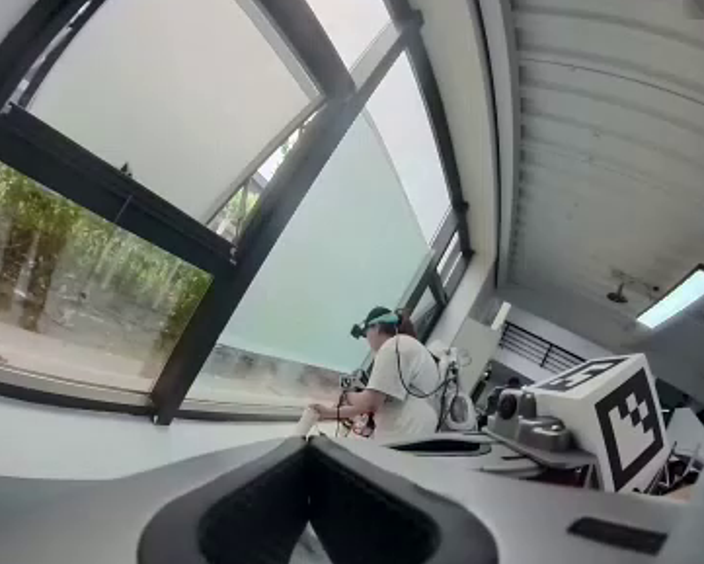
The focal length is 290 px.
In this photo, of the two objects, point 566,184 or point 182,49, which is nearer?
point 182,49

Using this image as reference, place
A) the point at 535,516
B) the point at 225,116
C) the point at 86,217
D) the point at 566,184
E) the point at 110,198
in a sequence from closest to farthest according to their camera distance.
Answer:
the point at 535,516
the point at 110,198
the point at 86,217
the point at 225,116
the point at 566,184

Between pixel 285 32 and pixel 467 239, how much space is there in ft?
9.477

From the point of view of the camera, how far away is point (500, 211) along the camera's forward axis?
2.706 m

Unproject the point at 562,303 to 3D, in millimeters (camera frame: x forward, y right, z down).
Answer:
(3923, 3072, 279)

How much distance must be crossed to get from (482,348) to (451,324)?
442 mm

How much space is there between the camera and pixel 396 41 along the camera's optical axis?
3.817 feet

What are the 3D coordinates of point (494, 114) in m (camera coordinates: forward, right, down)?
(1.724, 0.942, -1.077)

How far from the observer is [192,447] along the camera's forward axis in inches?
35.48

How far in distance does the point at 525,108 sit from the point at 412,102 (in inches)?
31.62

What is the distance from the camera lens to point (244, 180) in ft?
3.665

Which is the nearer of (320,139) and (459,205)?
(320,139)

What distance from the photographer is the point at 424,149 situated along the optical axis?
6.466 ft

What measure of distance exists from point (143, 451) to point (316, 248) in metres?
1.139

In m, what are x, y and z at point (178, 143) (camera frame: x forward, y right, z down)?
(0.896, -0.609, -0.514)

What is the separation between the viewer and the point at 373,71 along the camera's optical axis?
43.93 inches

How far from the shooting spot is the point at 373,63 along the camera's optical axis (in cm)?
113.5

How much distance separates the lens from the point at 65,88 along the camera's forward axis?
0.546 m

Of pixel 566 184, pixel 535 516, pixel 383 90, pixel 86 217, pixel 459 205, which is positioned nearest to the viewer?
pixel 535 516

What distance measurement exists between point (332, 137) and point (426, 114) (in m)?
1.066

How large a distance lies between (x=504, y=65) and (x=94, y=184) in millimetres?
1948

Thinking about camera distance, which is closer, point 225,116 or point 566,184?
point 225,116

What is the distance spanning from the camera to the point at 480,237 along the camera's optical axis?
3.169 meters
